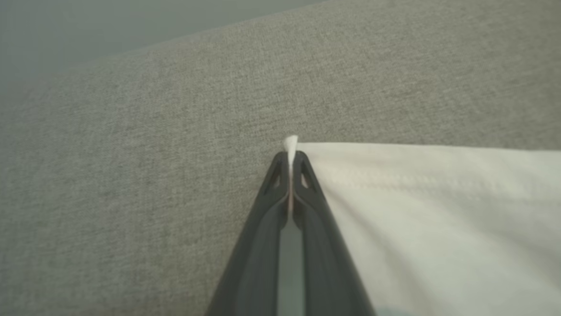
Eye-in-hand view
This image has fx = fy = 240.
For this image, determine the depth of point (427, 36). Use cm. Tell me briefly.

About 11.1 centimeters.

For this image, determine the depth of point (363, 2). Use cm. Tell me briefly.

About 13.0 centimeters.

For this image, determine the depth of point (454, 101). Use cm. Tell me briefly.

About 9.4 centimeters.

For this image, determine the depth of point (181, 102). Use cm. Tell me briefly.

About 11.2 centimeters.

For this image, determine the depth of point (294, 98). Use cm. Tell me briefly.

About 10.5 centimeters.

